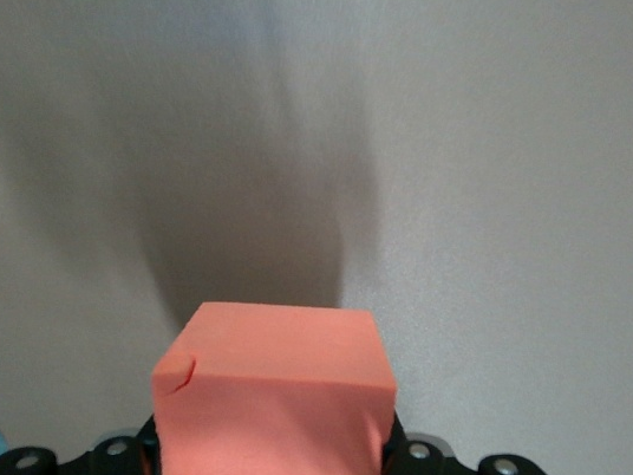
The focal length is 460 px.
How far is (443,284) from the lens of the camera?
0.200 metres

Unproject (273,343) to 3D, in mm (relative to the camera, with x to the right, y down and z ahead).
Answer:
(-13, 31, 132)

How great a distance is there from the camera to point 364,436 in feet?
0.377

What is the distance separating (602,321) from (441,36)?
145mm

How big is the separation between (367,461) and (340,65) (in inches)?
5.41

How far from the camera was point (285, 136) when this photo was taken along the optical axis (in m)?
0.182

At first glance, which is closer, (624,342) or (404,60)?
(404,60)

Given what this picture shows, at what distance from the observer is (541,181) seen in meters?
0.191

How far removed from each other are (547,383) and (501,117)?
12.6 centimetres

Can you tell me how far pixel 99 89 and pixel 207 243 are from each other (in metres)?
0.073

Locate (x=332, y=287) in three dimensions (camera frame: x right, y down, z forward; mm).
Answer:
(7, 22, 199)

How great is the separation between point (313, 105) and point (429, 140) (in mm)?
48

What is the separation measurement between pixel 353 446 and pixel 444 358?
0.107 m

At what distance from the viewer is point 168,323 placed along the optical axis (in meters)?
0.200

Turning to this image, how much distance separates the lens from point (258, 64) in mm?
175

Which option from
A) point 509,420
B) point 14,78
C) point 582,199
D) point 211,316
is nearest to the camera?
point 211,316

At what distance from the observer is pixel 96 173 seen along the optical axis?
18.3 centimetres

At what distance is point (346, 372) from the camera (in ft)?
0.386

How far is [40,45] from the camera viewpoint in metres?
0.171

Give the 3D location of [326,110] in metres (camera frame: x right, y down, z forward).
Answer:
(0.004, -0.050, 0.180)

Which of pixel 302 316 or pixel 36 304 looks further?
pixel 36 304

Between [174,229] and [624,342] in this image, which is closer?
[174,229]

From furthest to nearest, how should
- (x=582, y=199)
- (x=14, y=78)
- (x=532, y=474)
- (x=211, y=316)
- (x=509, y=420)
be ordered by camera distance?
1. (x=509, y=420)
2. (x=582, y=199)
3. (x=14, y=78)
4. (x=211, y=316)
5. (x=532, y=474)
